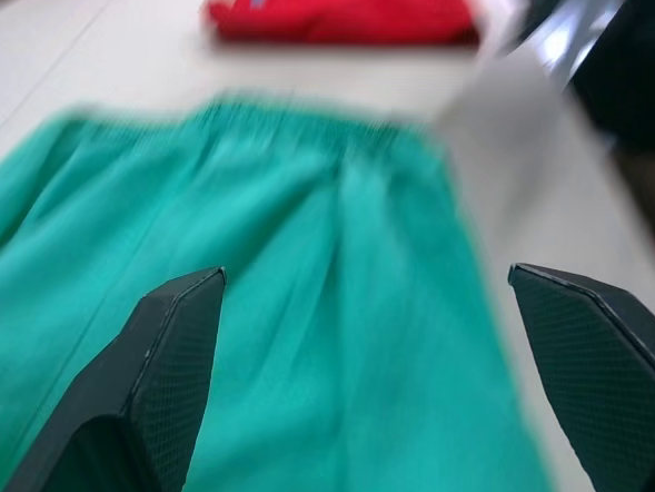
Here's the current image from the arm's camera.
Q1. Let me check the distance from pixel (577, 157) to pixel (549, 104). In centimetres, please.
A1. 6.3 cm

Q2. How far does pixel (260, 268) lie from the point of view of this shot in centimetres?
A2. 20.1 cm

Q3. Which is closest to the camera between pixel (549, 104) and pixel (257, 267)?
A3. pixel (257, 267)

